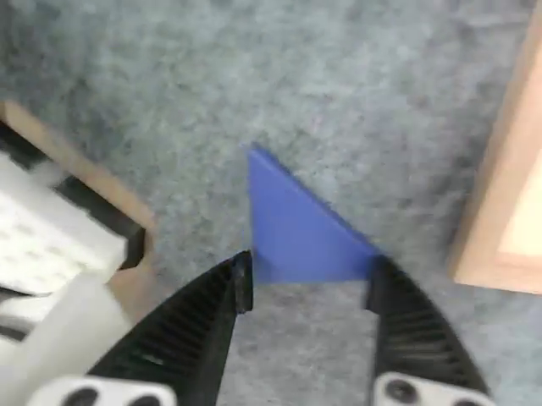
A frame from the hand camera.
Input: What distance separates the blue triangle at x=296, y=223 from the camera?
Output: 0.118 m
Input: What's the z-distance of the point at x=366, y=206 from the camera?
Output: 0.118 m
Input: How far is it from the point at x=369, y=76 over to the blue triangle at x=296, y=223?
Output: 0.047 m
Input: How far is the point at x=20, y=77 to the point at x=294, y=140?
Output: 0.077 m
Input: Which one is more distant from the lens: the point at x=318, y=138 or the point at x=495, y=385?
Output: The point at x=495, y=385
